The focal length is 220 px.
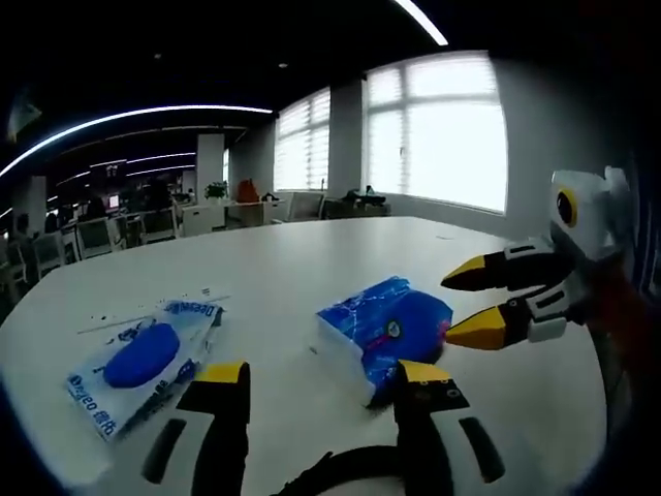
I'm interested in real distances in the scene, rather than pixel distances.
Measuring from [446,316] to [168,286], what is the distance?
0.464 metres

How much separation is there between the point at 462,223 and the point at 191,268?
2.003m

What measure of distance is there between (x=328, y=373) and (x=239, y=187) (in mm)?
3436

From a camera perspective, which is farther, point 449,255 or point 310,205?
point 310,205

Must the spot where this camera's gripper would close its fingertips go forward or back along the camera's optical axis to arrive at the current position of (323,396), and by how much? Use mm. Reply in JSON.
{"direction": "forward", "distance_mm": 42}

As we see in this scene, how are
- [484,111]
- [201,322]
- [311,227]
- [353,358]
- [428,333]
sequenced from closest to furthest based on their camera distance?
[353,358] → [428,333] → [201,322] → [311,227] → [484,111]

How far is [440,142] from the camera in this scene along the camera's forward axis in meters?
1.668

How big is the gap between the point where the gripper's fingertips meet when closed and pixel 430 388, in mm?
68

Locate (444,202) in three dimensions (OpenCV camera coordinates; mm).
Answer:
(1106, -572, 1779)

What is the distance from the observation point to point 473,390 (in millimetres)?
152

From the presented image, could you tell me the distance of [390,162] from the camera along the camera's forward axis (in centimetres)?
220.4

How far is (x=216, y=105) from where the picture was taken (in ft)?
9.296

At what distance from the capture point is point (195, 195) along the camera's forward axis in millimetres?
4623

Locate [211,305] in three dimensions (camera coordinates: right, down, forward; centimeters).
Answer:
(-14.7, 5.4, 25.1)

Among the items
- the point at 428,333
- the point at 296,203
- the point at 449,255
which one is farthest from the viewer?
the point at 296,203

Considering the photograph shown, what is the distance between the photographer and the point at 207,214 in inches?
108.79

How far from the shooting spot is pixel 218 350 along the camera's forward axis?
0.211m

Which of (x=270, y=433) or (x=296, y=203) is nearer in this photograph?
(x=270, y=433)

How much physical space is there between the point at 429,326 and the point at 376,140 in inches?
103.23

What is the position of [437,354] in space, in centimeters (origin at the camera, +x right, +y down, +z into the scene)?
(12.6, 10.4, 21.1)

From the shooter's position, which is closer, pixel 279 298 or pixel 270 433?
pixel 270 433

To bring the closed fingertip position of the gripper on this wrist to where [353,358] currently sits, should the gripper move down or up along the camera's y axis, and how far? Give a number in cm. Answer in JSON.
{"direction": "down", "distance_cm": 2.7}

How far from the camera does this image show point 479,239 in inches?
36.50

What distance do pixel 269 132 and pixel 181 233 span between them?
10.140 feet

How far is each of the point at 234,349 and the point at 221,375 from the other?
14.6 cm

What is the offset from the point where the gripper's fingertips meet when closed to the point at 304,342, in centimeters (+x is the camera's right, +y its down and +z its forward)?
(-2.3, 4.0, 11.5)

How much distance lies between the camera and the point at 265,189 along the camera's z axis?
4.536 m
